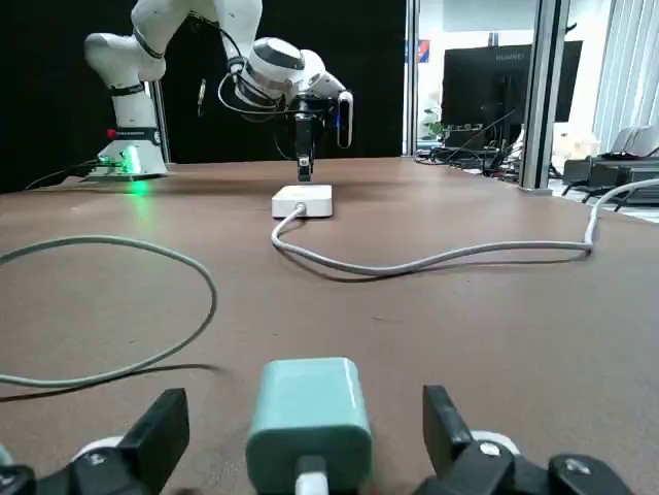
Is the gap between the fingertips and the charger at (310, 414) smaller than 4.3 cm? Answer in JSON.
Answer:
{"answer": true}
